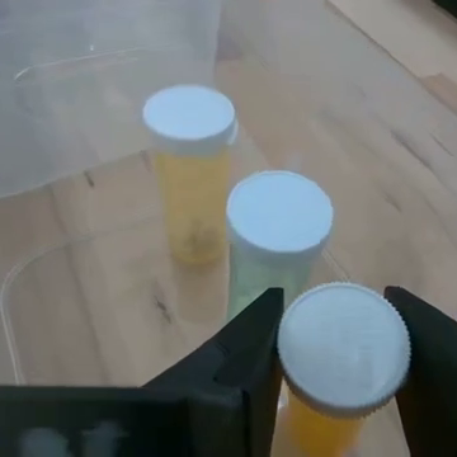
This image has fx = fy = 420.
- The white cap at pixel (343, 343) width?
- 2.5 cm
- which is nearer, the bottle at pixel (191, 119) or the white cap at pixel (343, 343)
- the white cap
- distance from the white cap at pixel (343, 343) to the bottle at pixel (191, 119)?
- 8.0 cm
